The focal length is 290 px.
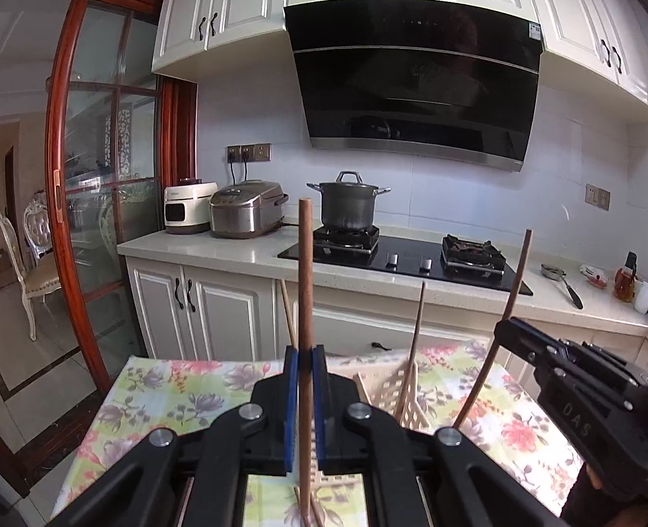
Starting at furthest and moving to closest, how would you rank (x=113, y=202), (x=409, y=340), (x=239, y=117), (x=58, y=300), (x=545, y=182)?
1. (x=58, y=300)
2. (x=239, y=117)
3. (x=113, y=202)
4. (x=545, y=182)
5. (x=409, y=340)

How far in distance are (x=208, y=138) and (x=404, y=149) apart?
1.03 meters

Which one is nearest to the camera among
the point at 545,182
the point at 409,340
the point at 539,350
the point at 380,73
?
the point at 539,350

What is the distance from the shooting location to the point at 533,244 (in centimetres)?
108.5

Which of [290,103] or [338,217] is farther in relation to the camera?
[290,103]

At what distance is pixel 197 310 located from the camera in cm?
100.1

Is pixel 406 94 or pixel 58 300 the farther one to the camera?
pixel 58 300

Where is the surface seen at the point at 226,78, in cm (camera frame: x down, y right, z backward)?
(-100.4, -49.9, -127.2)

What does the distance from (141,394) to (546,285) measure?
1.16 metres

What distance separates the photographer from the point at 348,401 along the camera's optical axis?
0.08m

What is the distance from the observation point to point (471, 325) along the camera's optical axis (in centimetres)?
70.9

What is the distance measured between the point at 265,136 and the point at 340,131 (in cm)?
42.2

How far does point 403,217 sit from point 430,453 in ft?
4.11

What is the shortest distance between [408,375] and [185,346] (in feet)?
3.46

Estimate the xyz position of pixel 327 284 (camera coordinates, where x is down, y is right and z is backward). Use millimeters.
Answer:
(58, 10, -785)

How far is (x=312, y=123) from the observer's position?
1.10m

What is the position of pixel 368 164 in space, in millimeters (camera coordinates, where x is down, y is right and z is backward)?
(-437, 196, -1221)

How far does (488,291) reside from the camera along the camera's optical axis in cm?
70.3

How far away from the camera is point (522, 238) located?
1096 millimetres

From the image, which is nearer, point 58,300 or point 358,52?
point 358,52

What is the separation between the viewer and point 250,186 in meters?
1.12

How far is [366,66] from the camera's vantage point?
0.86 metres

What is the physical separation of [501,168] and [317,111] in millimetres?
774
